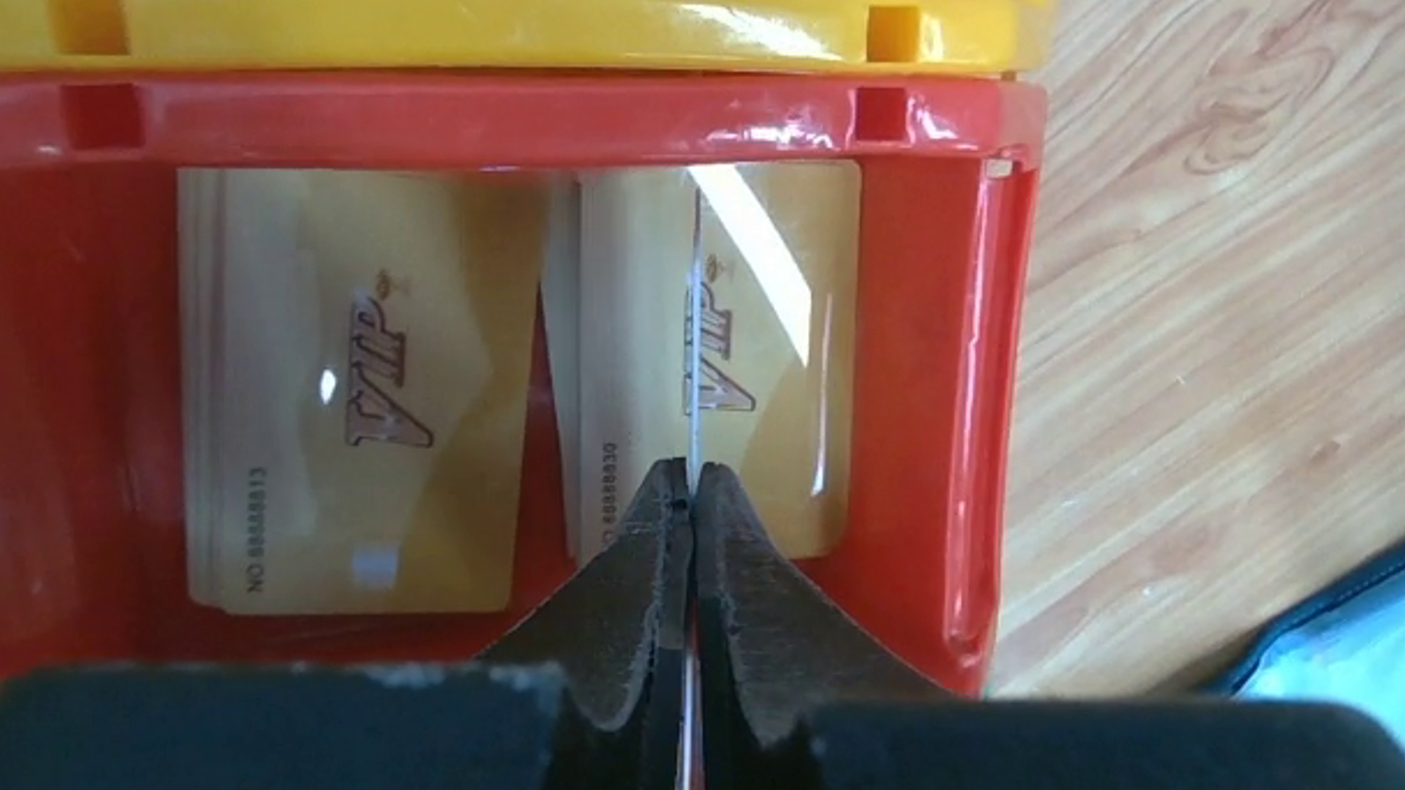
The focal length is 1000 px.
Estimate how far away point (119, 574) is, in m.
0.175
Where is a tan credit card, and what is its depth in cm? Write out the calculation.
Location: (361, 273)
Endpoints: (188, 391), (528, 391)
Span in pixels = 528 − 188 = 340 px
Physical span ≈ 6.0 cm
Distance from the camera = focal length × physical span / span in pixels = 1000 × 6.0 / 340 = 17.6 cm
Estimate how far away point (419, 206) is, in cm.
17.7
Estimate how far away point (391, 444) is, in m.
0.187
